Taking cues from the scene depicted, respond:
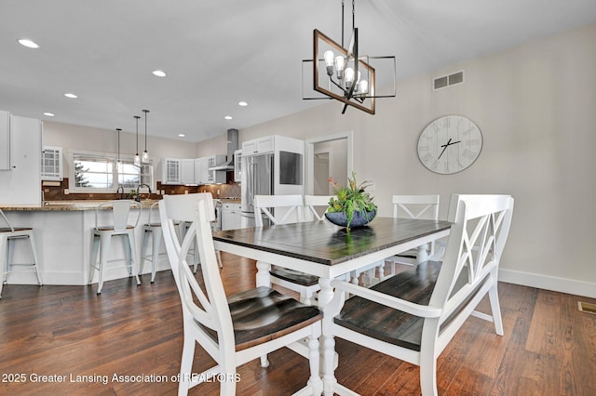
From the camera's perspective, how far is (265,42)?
3000mm

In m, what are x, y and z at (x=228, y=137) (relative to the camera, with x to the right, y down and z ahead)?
(-1.68, -1.48, 6.80)

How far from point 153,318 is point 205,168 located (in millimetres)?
5736

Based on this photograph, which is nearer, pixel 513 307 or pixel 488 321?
pixel 488 321

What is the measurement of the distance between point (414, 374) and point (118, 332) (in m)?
2.01

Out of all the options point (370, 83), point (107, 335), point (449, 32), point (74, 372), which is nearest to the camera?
point (74, 372)

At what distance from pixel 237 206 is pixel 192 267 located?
2.38 meters

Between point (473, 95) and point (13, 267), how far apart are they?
5.69 meters

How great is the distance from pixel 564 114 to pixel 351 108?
253 centimetres

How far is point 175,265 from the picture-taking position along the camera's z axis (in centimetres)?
120

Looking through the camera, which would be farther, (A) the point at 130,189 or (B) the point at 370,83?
(A) the point at 130,189

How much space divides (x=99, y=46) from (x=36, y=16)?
0.55 metres

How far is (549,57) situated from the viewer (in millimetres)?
2898

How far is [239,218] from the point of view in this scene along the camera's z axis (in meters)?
6.08

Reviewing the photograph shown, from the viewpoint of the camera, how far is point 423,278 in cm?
175

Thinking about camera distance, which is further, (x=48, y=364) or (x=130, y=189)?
(x=130, y=189)

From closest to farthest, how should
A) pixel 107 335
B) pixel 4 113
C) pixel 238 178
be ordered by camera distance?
1. pixel 107 335
2. pixel 4 113
3. pixel 238 178

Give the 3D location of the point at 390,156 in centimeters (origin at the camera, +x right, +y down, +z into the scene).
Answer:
(135, -60, 409)

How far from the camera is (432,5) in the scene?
241 cm

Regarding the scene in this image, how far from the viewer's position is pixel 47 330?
2051 millimetres

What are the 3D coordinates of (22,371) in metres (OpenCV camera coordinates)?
(-1.56, 0.98, 1.59)

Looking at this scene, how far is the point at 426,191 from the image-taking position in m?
3.73

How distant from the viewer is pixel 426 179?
147 inches
